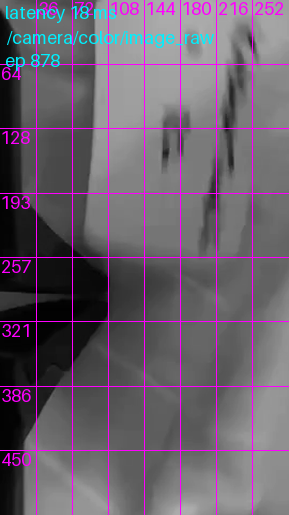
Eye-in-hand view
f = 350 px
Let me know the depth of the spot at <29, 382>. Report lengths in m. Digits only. 0.061
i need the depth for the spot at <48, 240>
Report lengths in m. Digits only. 0.068
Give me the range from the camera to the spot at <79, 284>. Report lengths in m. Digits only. 0.084
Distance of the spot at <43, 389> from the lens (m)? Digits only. 0.066
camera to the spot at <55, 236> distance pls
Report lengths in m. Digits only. 0.071
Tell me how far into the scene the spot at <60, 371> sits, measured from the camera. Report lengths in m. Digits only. 0.073
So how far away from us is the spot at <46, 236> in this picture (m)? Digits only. 0.067
